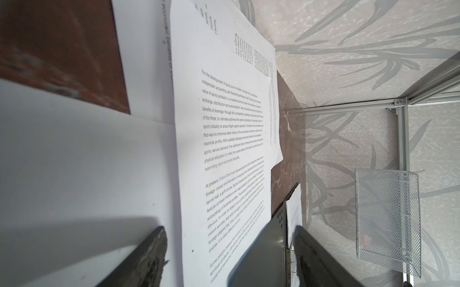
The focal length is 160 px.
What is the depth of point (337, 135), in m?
0.786
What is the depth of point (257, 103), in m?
0.231
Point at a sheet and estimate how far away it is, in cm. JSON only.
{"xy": [221, 103], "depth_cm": 14.9}
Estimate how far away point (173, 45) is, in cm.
10.2
